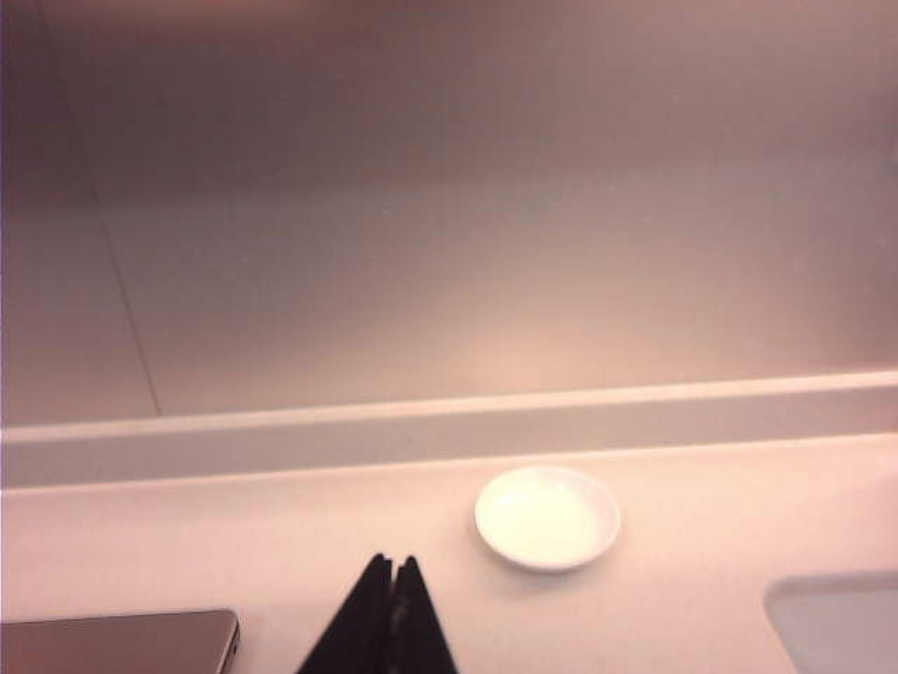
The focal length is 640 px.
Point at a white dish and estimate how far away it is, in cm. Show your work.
Pixel: (547, 518)
Edges: (476, 519), (619, 519)
Span in pixels = 619 - 476 = 143 px
Real span ≈ 10.0 cm
Distance = focal length × real span / span in pixels = 640 × 10.0 / 143 = 44.8 cm
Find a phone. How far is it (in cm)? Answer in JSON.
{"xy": [163, 642], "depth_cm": 37.4}
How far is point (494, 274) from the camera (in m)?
0.497
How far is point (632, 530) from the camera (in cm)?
46.5
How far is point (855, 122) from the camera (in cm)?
45.5
